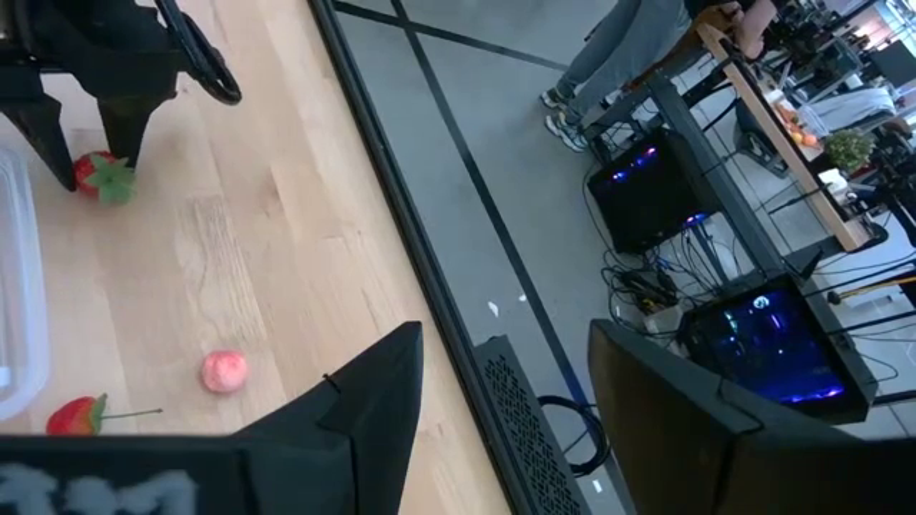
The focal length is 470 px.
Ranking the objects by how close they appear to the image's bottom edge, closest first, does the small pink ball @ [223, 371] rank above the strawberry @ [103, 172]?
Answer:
yes
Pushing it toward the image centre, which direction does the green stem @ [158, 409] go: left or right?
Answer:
right
